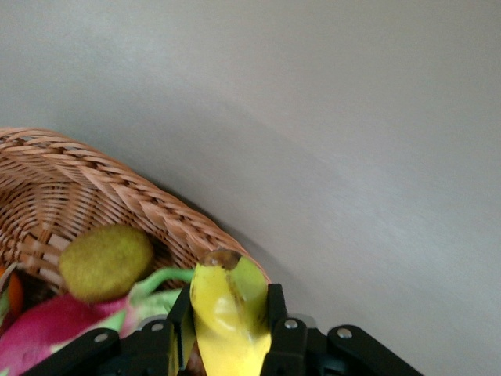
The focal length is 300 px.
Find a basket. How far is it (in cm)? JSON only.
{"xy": [94, 196], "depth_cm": 26.9}
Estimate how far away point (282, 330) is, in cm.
11.2
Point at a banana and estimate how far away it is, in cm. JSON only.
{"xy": [228, 313], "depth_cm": 13.2}
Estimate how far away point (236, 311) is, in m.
0.132
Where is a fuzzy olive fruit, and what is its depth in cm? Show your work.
Location: (106, 260)
Edge pixels: (91, 230), (124, 296)
Apparent size = √((124 - 91)² + (296 - 230)²) = 74 px
Physical size ≈ 5.7 cm
Distance from the camera = focal length × physical size / apparent size = 300 × 5.7 / 74 = 23.1 cm
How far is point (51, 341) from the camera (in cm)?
20.0
